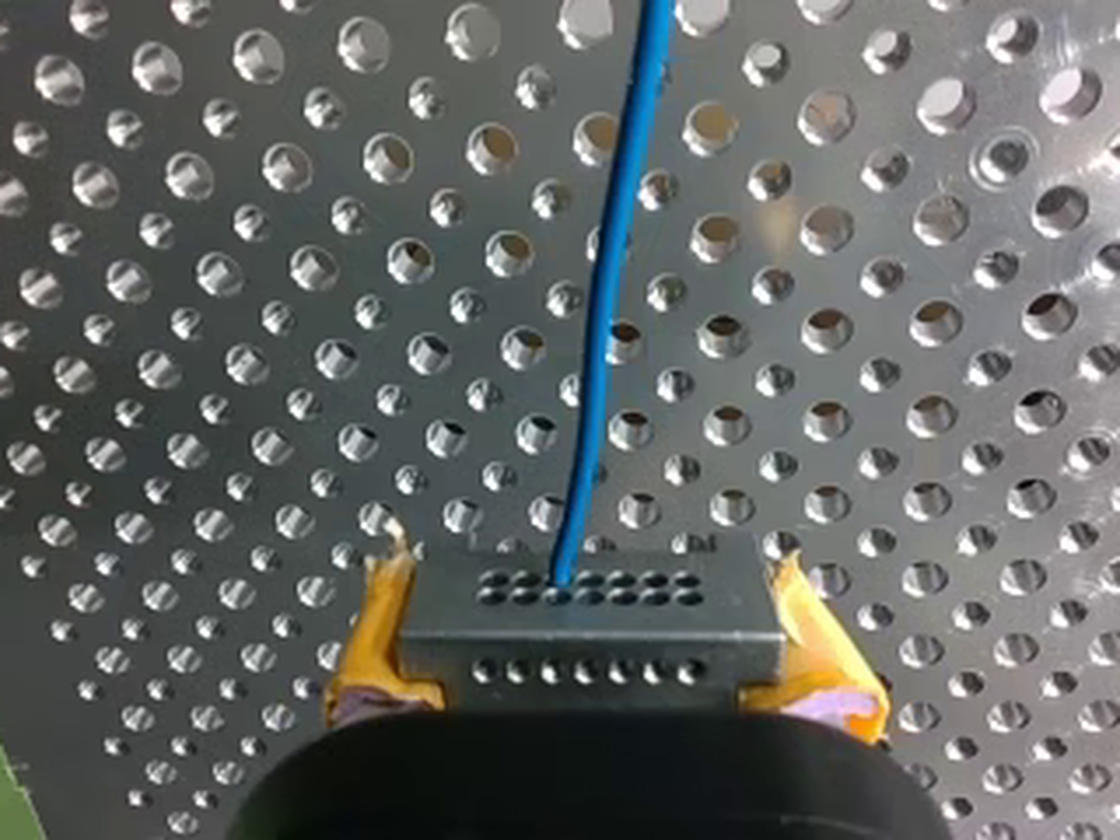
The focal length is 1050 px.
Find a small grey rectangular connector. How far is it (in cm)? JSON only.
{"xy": [656, 638], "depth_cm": 11.3}
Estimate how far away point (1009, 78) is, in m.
0.179
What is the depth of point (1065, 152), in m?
0.184
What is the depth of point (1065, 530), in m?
0.223
